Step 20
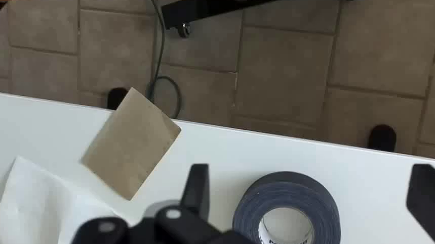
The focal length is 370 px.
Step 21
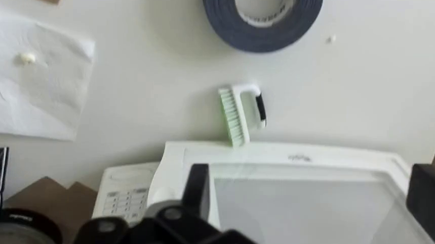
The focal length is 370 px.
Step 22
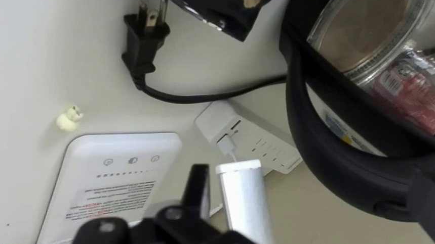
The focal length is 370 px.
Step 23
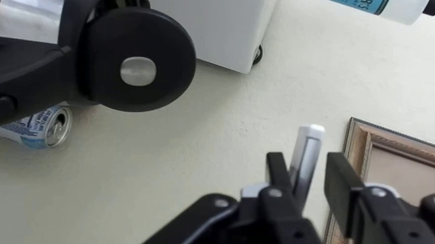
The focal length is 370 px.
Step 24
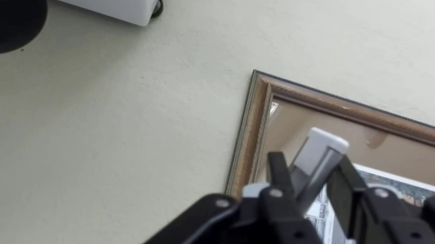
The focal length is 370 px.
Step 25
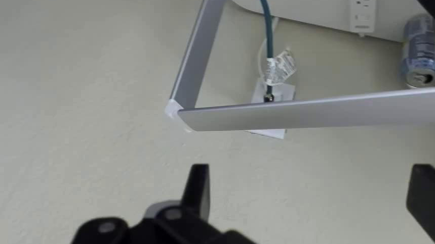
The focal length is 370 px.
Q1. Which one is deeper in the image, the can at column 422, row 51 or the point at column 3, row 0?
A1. point at column 3, row 0

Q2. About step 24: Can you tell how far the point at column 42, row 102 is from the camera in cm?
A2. 49.9

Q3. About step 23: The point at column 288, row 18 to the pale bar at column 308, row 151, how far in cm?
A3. 53.0

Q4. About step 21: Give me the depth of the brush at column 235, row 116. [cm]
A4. 57.1

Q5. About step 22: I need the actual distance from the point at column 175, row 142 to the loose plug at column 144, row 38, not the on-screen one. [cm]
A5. 14.2

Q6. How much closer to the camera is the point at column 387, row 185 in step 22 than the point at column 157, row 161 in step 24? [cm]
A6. 27.7

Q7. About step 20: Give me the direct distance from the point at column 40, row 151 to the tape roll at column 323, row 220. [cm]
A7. 48.0

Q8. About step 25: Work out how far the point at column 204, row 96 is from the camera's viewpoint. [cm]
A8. 67.6

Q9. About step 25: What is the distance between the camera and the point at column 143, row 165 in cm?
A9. 60.9

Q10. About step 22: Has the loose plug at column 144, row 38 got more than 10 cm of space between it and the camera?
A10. yes

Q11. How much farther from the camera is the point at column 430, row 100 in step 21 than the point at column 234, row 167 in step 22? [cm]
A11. 39.5

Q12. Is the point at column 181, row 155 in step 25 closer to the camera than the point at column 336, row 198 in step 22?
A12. no

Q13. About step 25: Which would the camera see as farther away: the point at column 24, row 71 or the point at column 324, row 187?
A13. point at column 24, row 71

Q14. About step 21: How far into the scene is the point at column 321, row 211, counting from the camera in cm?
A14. 52.5

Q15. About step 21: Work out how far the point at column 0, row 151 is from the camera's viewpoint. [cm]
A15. 59.3

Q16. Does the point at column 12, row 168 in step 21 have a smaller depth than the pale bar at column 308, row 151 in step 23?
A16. no

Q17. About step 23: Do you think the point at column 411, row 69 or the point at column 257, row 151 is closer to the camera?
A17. point at column 257, row 151

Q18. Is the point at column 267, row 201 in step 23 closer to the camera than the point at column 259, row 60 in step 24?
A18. yes

